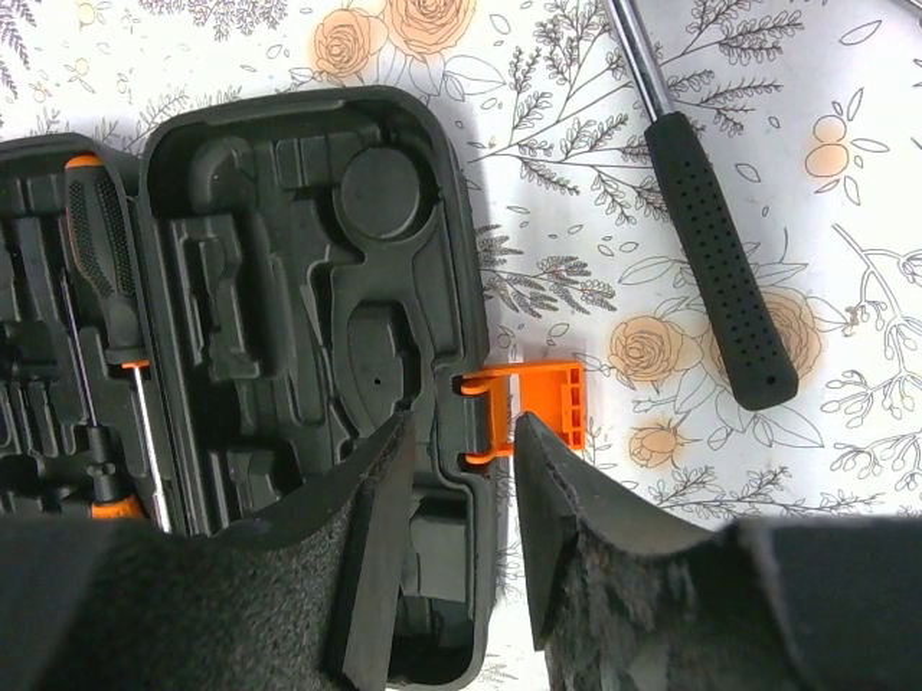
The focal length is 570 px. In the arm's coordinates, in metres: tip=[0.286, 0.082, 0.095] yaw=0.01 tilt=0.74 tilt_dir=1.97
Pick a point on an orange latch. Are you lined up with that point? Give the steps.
Orange latch: pixel (552, 389)
Where the gripper would land if lowered vertically: (529, 361)
Gap right in the image ≈ 0.008 m
Gap up in the image ≈ -0.012 m
Image right, in the arm's axes = (cos(yaw), sin(yaw)) = (cos(0.01), sin(0.01)) = (1.000, 0.010)
Image up, in the arm's axes = (-sin(yaw), cos(yaw)) = (-0.010, 1.000)
Move = gap right × image right + gap up × image up = 0.008 × (1.000, 0.010) + (-0.012) × (-0.010, 1.000) = (0.008, -0.012) m
Goal = tip + move = (0.286, 0.082) + (0.008, -0.012) = (0.294, 0.070) m
Distance to move = √(0.008² + (-0.012)²) = 0.014 m
Lined up (within 0.02 m)? 0.014 < 0.02, so yes
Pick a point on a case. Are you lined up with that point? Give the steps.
Case: pixel (303, 248)
Where the gripper would land if lowered vertically: (529, 361)
Gap right in the image ≈ -0.095 m
Gap up in the image ≈ 0.044 m
Image right, in the arm's axes = (cos(yaw), sin(yaw)) = (cos(0.01), sin(0.01)) = (1.000, 0.010)
Image up, in the arm's axes = (-sin(yaw), cos(yaw)) = (-0.010, 1.000)
Move = gap right × image right + gap up × image up = -0.095 × (1.000, 0.010) + 0.044 × (-0.010, 1.000) = (-0.095, 0.043) m
Goal = tip + move = (0.286, 0.082) + (-0.095, 0.043) = (0.191, 0.125) m
Distance to move = √((-0.095)² + 0.043²) = 0.104 m
Lined up (within 0.02 m)? 0.104 ≥ 0.02, so no
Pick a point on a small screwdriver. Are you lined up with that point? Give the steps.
Small screwdriver: pixel (97, 226)
Where the gripper would land if lowered vertically: (529, 361)
Gap right in the image ≈ -0.192 m
Gap up in the image ≈ 0.053 m
Image right, in the arm's axes = (cos(yaw), sin(yaw)) = (cos(0.01), sin(0.01)) = (1.000, 0.010)
Image up, in the arm's axes = (-sin(yaw), cos(yaw)) = (-0.010, 1.000)
Move = gap right × image right + gap up × image up = -0.192 × (1.000, 0.010) + 0.053 × (-0.010, 1.000) = (-0.193, 0.051) m
Goal = tip + move = (0.286, 0.082) + (-0.193, 0.051) = (0.093, 0.133) m
Distance to move = √((-0.193)² + 0.051²) = 0.200 m
Lined up (within 0.02 m)? 0.200 ≥ 0.02, so no
